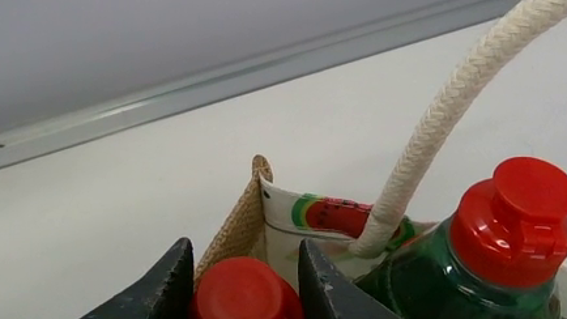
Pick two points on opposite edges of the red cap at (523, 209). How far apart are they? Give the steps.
Real size ~ 3.4 cm
Edge pixels: (490, 282), (545, 162)
Size in pixels = sqrt((545 - 490)**2 + (282 - 162)**2) = 132 px
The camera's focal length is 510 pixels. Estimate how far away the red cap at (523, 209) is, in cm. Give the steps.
Distance from the camera = focal length * real size / size in pixels = 510 * 3.4 / 132 = 13.1 cm
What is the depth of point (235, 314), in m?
0.116
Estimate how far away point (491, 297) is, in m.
0.140
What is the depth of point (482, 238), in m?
0.132
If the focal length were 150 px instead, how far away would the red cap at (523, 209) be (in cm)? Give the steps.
Distance from the camera = focal length * real size / size in pixels = 150 * 3.4 / 132 = 3.9 cm
